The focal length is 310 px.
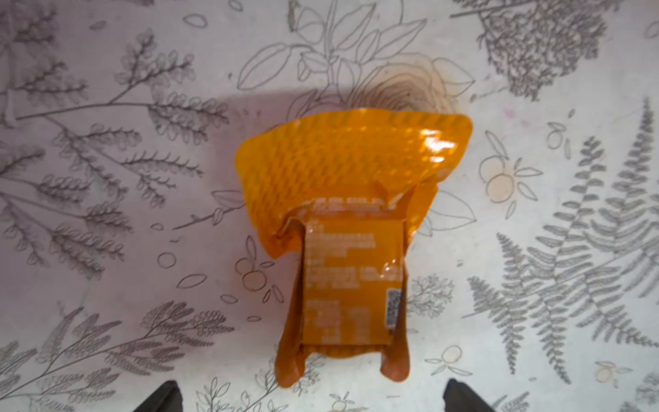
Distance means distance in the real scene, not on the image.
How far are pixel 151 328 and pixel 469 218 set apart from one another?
124 millimetres

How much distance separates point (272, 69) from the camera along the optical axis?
0.10 meters

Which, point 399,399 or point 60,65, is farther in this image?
point 399,399

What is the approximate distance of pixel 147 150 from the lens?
0.10 meters

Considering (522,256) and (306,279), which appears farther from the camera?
(522,256)

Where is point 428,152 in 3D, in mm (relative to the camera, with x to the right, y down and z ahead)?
(28, -14, 89)

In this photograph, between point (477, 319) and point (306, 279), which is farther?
point (477, 319)

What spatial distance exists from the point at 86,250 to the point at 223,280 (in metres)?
0.05

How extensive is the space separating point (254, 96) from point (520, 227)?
0.346ft

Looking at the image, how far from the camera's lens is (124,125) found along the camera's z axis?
0.10 meters

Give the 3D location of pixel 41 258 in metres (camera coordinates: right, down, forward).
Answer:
(-0.100, 0.017, 0.101)

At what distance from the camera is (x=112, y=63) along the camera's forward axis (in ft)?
0.30

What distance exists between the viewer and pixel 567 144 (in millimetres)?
113

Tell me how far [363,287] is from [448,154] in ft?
0.15

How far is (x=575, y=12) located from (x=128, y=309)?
0.588ft

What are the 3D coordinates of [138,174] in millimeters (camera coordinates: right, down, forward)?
(-64, -10, 100)

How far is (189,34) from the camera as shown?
9.4 cm

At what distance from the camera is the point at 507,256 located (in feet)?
0.39

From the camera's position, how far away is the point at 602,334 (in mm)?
131

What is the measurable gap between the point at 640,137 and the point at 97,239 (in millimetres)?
195

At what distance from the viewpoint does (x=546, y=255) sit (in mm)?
120
